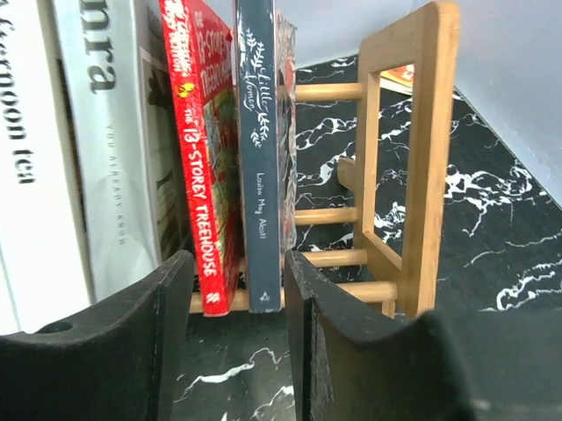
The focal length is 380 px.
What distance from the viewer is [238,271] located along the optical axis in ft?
0.942

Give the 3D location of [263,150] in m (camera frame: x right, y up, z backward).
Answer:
(-0.011, 0.036, -0.227)

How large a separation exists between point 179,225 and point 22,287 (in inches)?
3.94

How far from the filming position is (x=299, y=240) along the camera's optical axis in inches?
16.06

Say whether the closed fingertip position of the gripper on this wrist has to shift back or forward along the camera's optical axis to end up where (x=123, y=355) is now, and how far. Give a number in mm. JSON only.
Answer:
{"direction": "back", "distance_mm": 78}

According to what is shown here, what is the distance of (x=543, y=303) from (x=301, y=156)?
294mm

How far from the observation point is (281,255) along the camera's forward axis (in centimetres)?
25.0

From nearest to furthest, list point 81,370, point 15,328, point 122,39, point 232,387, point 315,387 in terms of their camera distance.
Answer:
point 81,370 < point 315,387 < point 122,39 < point 15,328 < point 232,387

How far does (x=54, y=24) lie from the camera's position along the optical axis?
0.577 ft

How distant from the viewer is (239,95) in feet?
0.709

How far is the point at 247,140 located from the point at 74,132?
0.094 metres

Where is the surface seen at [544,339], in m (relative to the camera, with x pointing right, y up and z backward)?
(0.022, -0.011, -0.034)

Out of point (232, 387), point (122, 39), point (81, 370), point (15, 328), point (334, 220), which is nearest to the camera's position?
point (81, 370)

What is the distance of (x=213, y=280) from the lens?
0.239 m

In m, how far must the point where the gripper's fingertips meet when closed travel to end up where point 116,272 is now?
0.096

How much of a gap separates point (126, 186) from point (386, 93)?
0.428m

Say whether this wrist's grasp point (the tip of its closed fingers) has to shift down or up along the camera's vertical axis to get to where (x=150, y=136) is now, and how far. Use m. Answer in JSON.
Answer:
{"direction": "up", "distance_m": 0.059}

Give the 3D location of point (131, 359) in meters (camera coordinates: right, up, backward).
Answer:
(-0.031, -0.030, -0.075)

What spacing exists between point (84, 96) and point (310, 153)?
31.5 cm

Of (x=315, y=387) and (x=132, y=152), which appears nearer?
(x=315, y=387)

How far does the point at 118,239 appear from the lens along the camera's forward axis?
0.667 feet

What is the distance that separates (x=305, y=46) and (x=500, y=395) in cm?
60.6

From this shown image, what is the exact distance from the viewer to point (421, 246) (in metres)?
0.250

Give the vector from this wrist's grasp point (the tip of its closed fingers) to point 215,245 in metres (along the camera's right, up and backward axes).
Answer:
(-0.023, -0.002, -0.085)

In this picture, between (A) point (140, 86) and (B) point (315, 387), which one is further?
(A) point (140, 86)

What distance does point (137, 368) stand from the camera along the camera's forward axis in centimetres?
7.9

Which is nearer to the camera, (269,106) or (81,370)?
(81,370)
